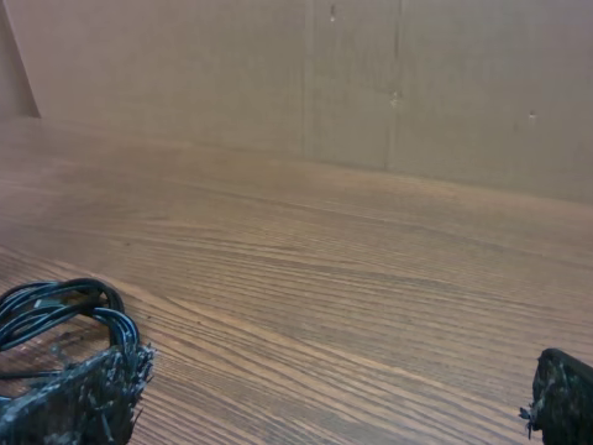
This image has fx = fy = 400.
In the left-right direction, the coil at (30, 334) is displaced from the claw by 0.231 m to the left.
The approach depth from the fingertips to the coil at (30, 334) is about 0.159 m.
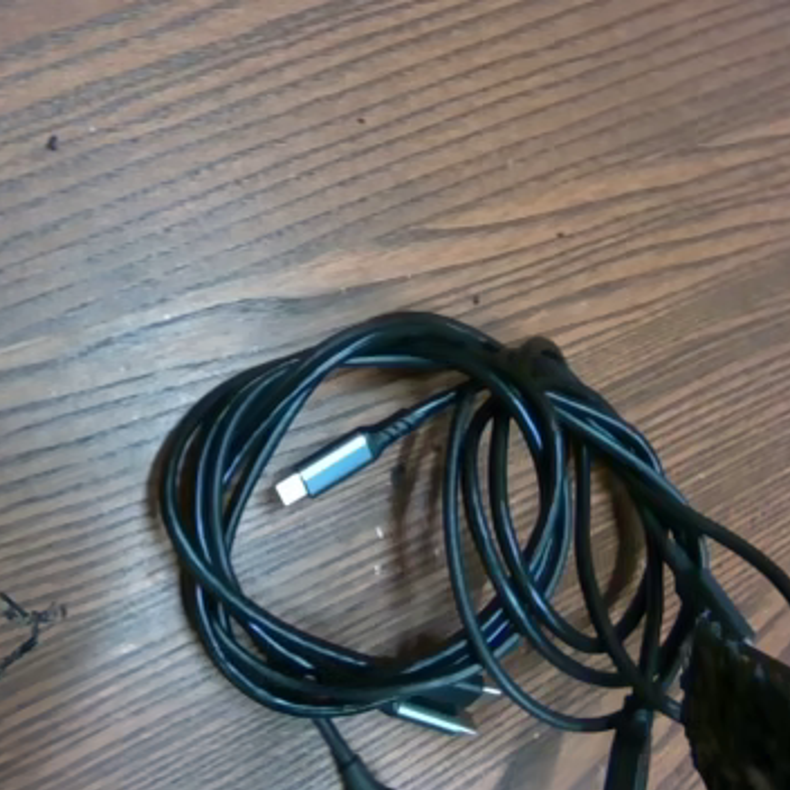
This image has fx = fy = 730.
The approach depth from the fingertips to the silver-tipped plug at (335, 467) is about 0.100 m.
